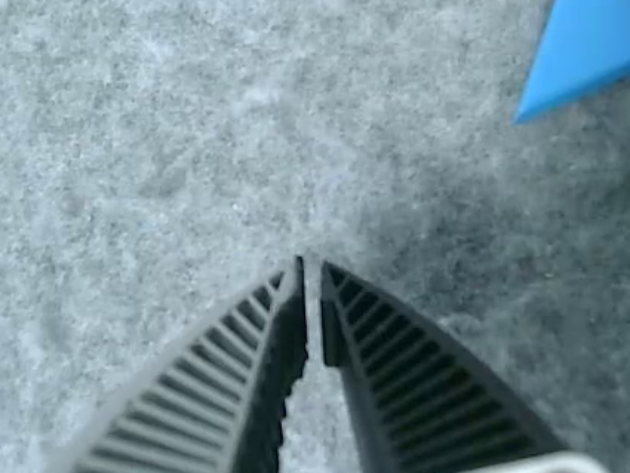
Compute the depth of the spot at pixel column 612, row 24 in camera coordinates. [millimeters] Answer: 121 mm
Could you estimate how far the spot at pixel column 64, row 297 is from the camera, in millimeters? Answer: 164 mm
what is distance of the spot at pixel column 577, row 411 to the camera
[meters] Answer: 0.127 m
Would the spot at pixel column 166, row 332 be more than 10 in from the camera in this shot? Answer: no
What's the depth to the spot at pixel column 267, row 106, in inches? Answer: 5.9 in
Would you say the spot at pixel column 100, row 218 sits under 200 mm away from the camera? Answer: yes
